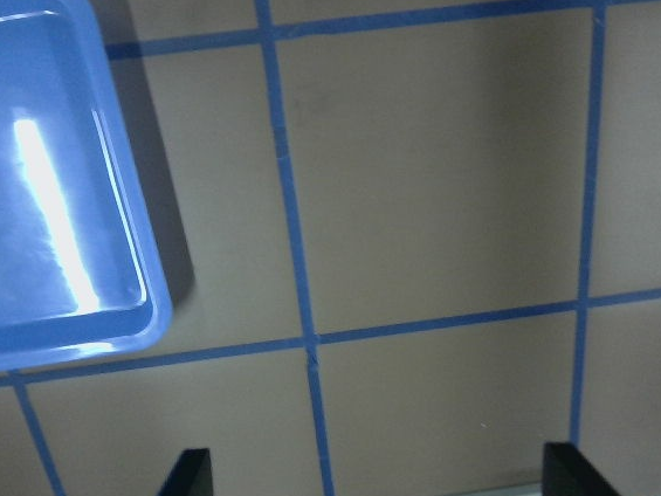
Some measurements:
point (x=336, y=468) observed depth (inches):
20
point (x=530, y=130) distance from viewpoint (inches):
16
farthest of point (x=542, y=314) and point (x=250, y=49):
point (x=542, y=314)
camera depth of point (x=393, y=70) (inches):
15
point (x=391, y=397) distance to camera (inches):
19
